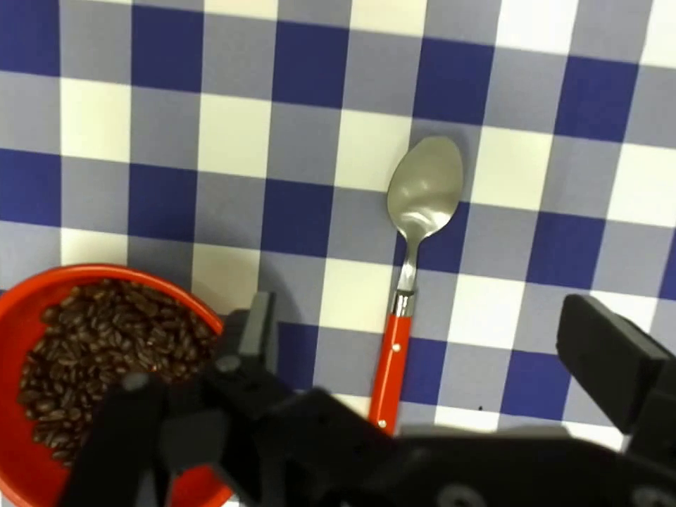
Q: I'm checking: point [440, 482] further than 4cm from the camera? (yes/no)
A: yes
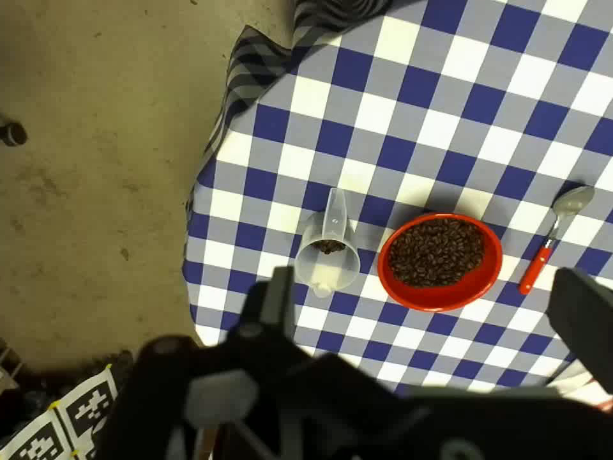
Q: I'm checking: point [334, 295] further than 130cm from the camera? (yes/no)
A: no
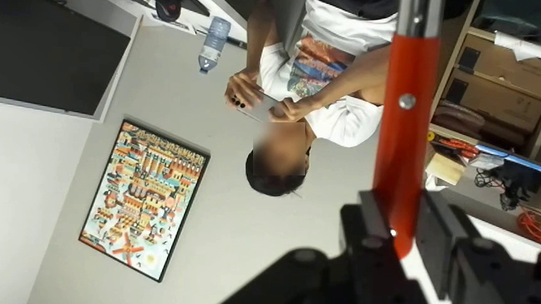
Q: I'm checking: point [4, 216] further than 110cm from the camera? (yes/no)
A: yes
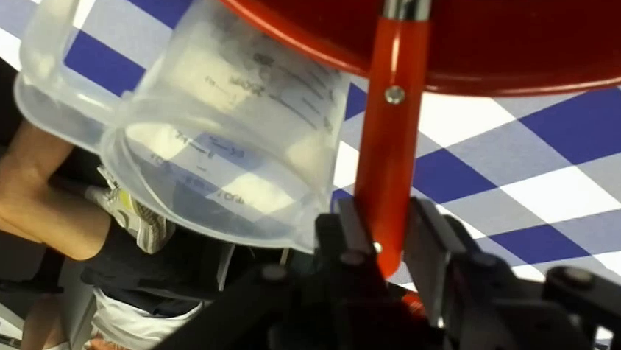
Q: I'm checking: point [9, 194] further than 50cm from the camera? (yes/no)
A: yes
